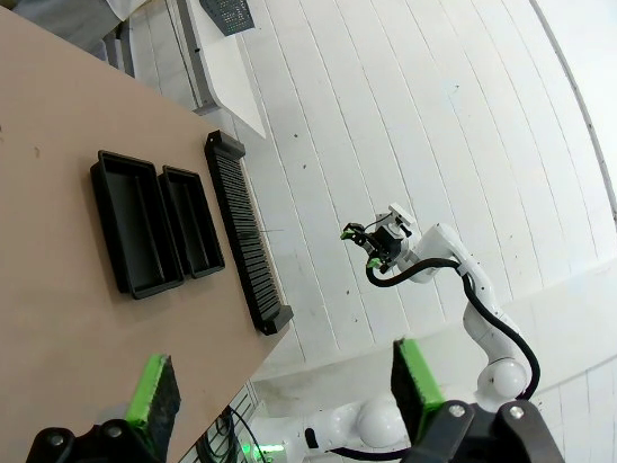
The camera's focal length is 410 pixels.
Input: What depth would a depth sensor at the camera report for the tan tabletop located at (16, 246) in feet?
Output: The depth is 1.0 feet.
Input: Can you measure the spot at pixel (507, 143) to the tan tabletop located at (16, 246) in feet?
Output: The distance is about 7.0 feet.
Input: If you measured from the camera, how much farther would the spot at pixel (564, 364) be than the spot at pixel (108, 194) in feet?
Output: Looks like 4.2 feet.
